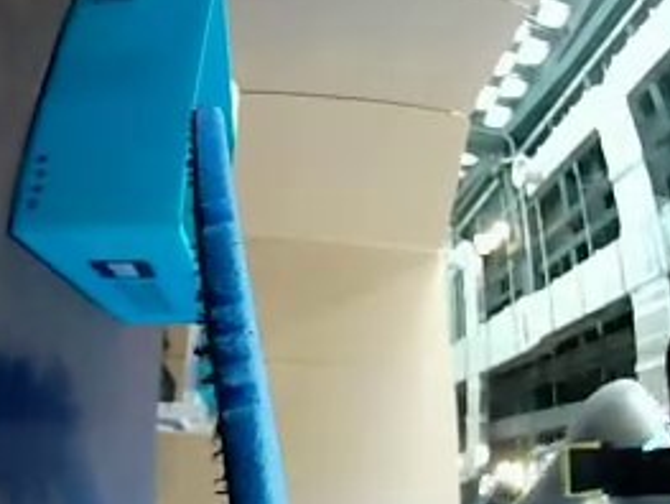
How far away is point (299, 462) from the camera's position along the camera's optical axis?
2275 mm

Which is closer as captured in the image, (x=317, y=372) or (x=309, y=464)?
(x=309, y=464)

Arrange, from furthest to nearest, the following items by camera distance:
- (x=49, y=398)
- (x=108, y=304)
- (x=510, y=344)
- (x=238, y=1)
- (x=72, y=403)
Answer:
1. (x=510, y=344)
2. (x=238, y=1)
3. (x=108, y=304)
4. (x=72, y=403)
5. (x=49, y=398)

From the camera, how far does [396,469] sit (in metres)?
2.333

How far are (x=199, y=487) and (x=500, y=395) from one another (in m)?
5.669

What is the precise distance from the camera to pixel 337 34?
2147 mm

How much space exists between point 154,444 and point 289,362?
5.395 ft

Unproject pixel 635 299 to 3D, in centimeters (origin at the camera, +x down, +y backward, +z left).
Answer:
(27.9, -476.6, -297.2)

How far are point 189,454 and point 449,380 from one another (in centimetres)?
132.7

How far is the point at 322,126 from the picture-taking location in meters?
2.591

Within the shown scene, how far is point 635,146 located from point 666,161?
0.362 meters

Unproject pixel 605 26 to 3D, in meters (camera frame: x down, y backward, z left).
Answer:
(-2.688, -5.081, -2.922)

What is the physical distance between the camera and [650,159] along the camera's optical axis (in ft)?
15.804

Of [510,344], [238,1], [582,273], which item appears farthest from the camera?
[510,344]

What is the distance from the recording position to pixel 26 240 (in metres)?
0.387

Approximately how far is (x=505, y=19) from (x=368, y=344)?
5.492 feet

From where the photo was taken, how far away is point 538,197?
683.2cm

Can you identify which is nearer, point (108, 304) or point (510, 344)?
point (108, 304)

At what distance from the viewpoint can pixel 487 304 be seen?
23.808 ft

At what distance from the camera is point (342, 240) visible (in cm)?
295.8

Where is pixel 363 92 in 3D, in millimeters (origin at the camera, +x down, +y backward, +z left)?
(-767, -2497, -139)

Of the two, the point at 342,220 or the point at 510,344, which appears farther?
the point at 510,344

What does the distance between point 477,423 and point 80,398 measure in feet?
22.705
